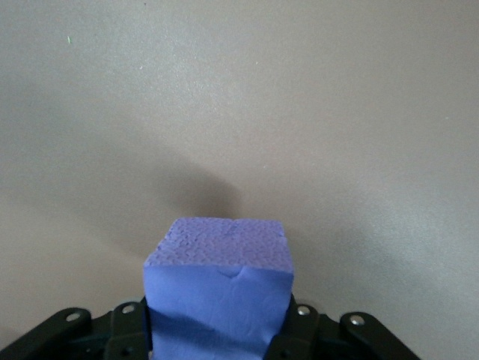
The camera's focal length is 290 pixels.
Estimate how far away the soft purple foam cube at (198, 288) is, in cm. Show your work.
Real size ≈ 5.8 cm
Edges: (145, 288), (291, 288)
Size in pixels = 291 - 145 = 146 px
Distance = focal length * real size / size in pixels = 290 * 5.8 / 146 = 11.5 cm
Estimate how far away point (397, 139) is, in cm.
20.3
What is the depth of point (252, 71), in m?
0.196
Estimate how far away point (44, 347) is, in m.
0.092
